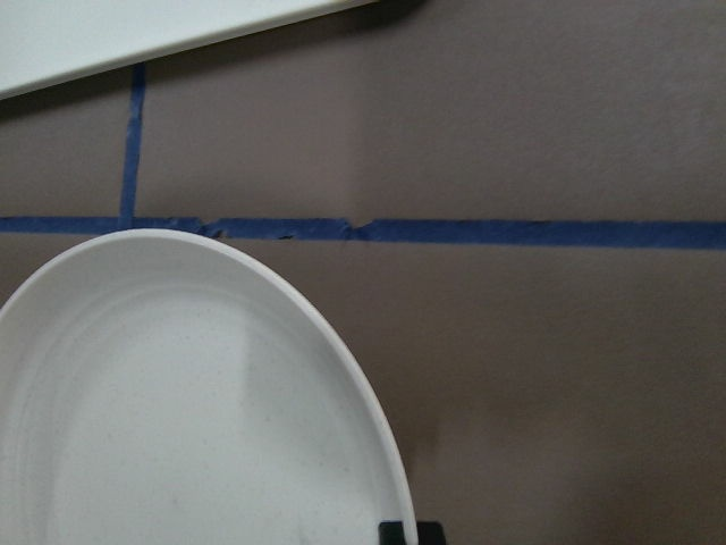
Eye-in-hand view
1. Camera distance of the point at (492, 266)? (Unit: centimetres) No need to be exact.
around 20cm
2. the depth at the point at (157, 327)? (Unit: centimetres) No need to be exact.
around 21cm
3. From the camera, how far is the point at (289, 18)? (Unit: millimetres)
around 241mm
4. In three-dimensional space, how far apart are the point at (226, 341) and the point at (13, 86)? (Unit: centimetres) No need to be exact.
around 23cm
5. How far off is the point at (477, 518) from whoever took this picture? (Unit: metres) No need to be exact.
around 0.20m
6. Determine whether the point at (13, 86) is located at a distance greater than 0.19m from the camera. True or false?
true
